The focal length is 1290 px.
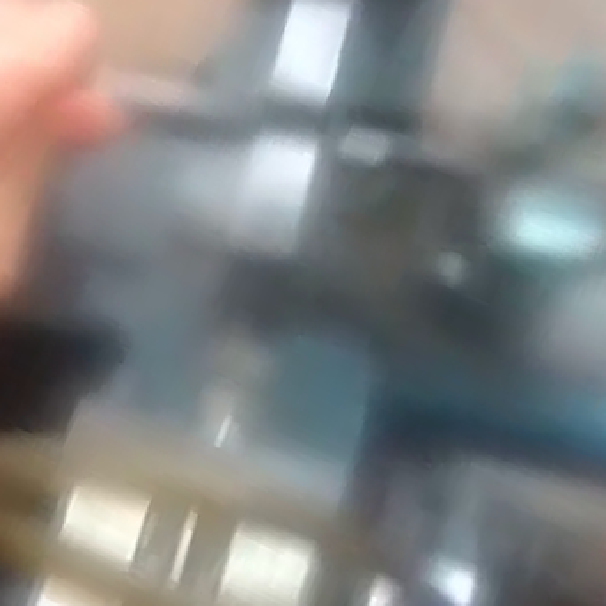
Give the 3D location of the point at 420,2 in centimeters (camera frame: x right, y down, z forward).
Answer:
(3.3, -8.3, 36.0)

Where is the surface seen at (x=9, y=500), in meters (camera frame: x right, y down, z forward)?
(-0.057, 0.039, 0.251)

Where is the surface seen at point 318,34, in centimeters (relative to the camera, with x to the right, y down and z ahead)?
(0.4, -6.5, 31.1)

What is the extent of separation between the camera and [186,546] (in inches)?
9.78

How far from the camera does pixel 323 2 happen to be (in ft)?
1.023

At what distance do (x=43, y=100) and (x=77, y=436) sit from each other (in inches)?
3.44

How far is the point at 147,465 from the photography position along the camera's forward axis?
0.827ft

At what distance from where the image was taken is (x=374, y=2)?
1.132 ft

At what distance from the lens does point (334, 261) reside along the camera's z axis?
0.338 meters

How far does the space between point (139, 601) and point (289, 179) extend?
0.102m

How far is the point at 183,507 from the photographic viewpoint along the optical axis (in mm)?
250

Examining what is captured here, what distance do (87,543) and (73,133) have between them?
10.4 centimetres

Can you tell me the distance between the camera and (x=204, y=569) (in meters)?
0.247

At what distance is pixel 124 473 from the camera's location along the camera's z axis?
0.251 metres

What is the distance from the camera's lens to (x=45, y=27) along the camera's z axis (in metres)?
0.301
